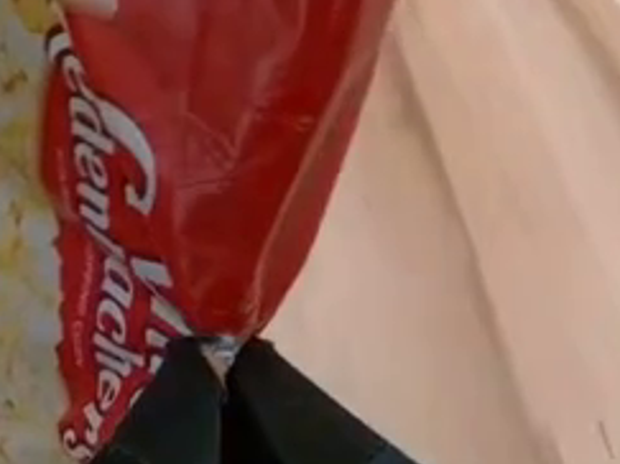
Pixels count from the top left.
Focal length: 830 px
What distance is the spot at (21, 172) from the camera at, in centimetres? 12
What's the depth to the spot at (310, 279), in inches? 13
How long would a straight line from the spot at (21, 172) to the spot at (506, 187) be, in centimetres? 26
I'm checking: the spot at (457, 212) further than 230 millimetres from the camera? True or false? true
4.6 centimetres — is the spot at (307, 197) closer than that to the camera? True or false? false
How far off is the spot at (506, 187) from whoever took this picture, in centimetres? 35
